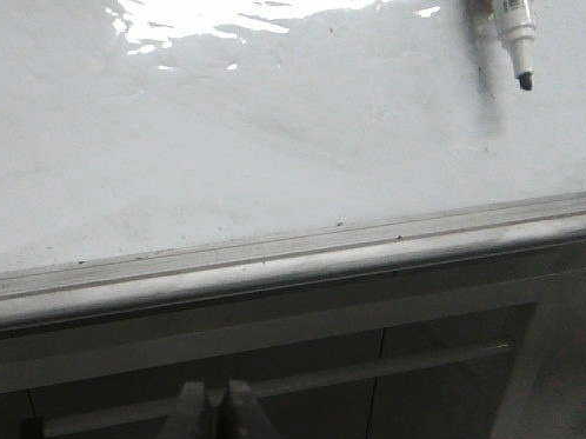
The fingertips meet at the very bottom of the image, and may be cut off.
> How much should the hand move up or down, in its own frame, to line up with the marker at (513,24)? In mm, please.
Up: 78 millimeters.
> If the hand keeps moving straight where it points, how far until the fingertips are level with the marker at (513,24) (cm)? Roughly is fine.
18 centimeters.
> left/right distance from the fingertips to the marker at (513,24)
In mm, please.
Right: 135 millimeters.
